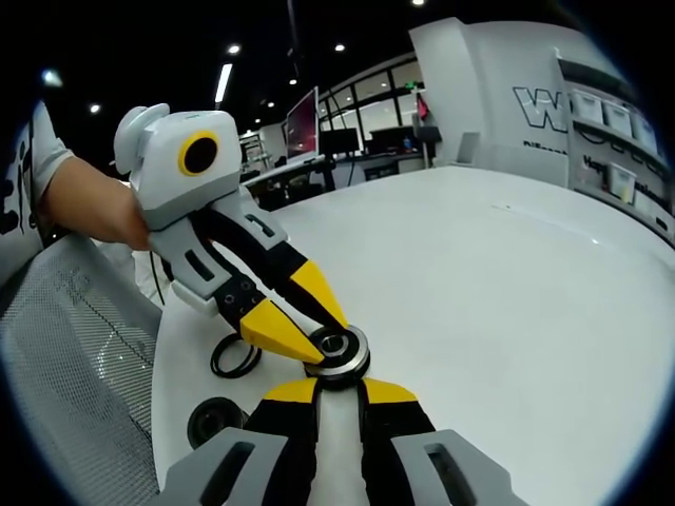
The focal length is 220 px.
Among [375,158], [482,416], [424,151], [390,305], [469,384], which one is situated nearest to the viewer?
[482,416]

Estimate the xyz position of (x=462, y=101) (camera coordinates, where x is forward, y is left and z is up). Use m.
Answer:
(1.521, -1.244, 1.706)

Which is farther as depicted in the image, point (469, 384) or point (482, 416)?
point (469, 384)

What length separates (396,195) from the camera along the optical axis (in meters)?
0.496

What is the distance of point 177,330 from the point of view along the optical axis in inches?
7.63

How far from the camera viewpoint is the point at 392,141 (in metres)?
2.646

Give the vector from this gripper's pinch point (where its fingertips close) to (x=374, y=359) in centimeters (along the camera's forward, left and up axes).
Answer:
(1.0, -1.9, 0.3)

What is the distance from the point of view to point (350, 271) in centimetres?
23.6

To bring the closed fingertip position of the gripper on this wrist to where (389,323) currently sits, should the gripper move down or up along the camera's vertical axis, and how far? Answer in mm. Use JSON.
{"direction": "up", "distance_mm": 21}

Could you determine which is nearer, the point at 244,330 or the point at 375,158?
the point at 244,330

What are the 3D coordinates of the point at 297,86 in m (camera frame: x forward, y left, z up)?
(3.267, 0.836, 3.629)

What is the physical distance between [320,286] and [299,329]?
31mm

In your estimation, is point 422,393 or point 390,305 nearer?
point 422,393

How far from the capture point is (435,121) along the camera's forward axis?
191.5 cm

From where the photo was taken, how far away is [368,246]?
282 mm

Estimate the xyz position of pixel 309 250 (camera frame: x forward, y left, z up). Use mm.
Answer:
(305, 42, 26)

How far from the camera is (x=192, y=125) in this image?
8.4cm

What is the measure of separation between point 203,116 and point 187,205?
0.057 meters

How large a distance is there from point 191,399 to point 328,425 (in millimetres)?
107

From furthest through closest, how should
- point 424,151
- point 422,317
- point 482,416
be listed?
point 424,151 → point 422,317 → point 482,416

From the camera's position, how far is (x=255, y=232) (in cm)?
13.9

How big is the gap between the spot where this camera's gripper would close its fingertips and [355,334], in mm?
23

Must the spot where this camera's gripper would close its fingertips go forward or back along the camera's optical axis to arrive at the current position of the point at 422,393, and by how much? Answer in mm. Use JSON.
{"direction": "back", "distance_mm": 18}

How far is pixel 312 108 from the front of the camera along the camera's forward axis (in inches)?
22.07

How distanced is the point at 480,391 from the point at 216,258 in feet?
0.574

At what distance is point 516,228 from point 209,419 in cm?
41.1

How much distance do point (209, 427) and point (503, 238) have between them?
0.354m
